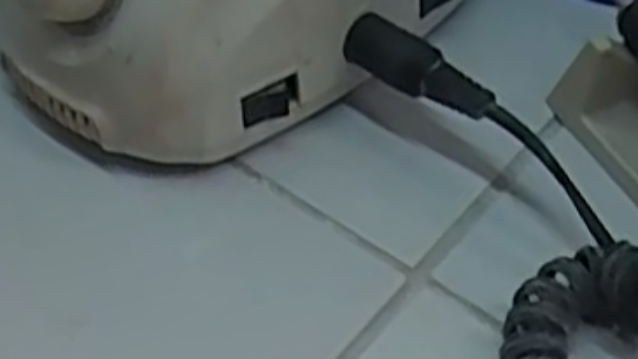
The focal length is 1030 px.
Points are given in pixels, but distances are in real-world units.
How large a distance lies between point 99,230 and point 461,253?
0.356 ft

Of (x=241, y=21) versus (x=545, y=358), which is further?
(x=241, y=21)

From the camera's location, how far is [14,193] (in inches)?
12.70

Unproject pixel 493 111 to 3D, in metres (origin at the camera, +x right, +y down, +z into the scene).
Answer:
(0.047, -0.019, 0.279)

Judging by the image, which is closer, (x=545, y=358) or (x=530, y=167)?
(x=545, y=358)

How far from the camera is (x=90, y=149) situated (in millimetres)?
293

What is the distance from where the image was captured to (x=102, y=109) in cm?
27.9

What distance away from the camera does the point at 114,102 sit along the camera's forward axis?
27.6 cm

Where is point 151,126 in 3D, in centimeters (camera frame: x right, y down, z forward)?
(-4.6, -1.4, 27.8)

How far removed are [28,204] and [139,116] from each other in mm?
64

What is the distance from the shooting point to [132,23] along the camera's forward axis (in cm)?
26.6

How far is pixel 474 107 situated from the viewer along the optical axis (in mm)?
278

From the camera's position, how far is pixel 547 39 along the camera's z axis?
36.4 centimetres

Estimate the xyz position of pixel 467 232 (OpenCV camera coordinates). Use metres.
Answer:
(0.040, 0.014, 0.286)

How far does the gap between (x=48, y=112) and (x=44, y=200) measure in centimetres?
3.3

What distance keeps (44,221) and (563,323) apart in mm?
160

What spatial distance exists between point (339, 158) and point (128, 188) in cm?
6.2

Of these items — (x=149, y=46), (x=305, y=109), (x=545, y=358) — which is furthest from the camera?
(x=305, y=109)

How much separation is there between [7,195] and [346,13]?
124 millimetres

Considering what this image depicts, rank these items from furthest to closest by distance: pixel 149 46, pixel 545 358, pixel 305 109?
pixel 305 109
pixel 149 46
pixel 545 358

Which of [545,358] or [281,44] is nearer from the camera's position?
[545,358]

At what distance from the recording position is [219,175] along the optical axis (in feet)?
0.959

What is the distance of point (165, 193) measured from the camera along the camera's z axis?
0.970 ft
